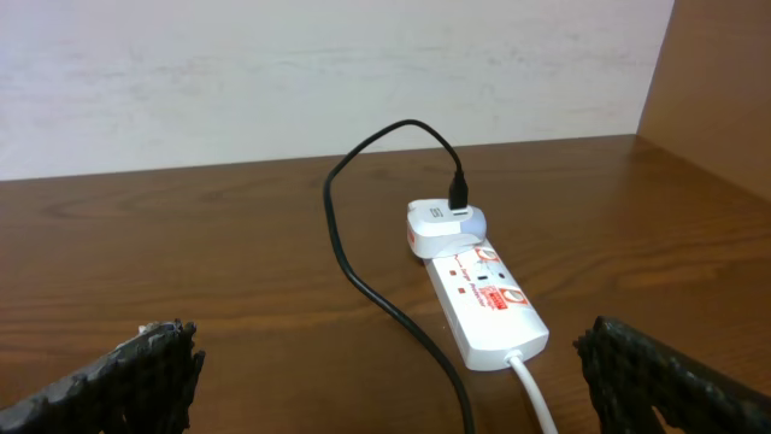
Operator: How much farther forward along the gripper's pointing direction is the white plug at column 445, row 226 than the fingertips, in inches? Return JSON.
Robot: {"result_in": 9.3}
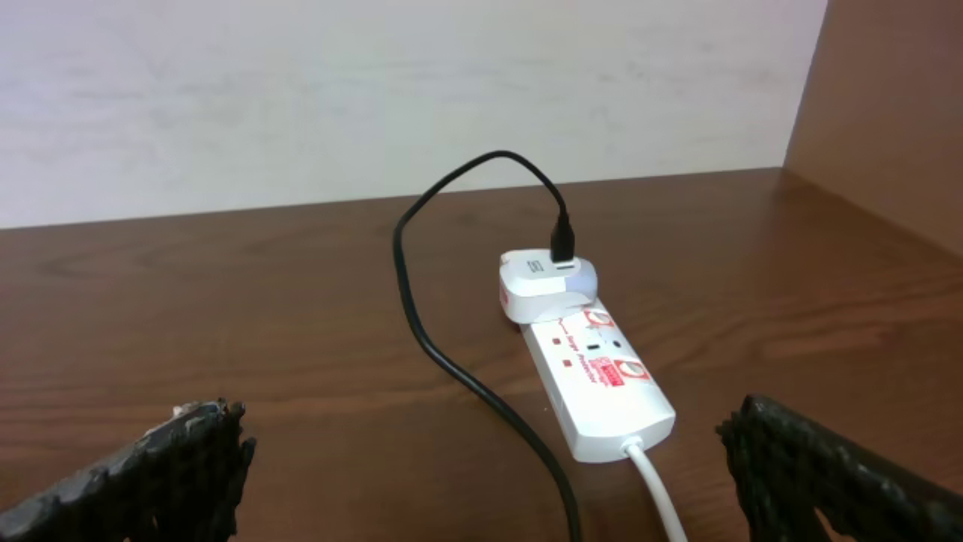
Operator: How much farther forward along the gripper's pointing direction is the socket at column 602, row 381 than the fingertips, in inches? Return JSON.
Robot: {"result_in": 6.6}
